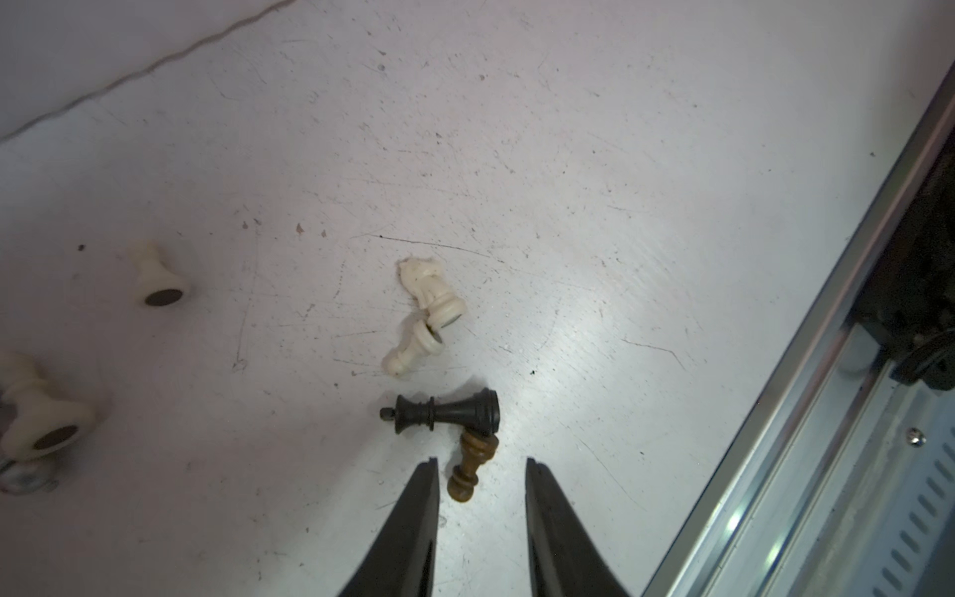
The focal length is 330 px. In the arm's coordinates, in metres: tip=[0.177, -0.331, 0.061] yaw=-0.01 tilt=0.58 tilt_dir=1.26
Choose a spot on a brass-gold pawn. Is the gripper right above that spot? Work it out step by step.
Brass-gold pawn: at (479, 446)
Going straight down, the gripper lands at: (460, 436)
Offset right in the image ≈ 0.007 m
Offset up in the image ≈ -0.003 m
Image right, in the arm's axes = (cos(yaw), sin(yaw)) = (cos(-0.01), sin(-0.01)) = (1.000, -0.010)
Image up, in the arm's axes = (-sin(yaw), cos(yaw)) = (0.010, 1.000)
Move = offset right × image right + offset up × image up = 0.007 × (1.000, -0.010) + (-0.003) × (0.010, 1.000) = (0.007, -0.003) m
New position = tip + move = (0.177, -0.331) + (0.007, -0.003) = (0.184, -0.334) m
Length of the move = √(0.007² + (-0.003)²) = 0.008 m
Lined up (within 0.02 m)? 0.008 < 0.02, so yes
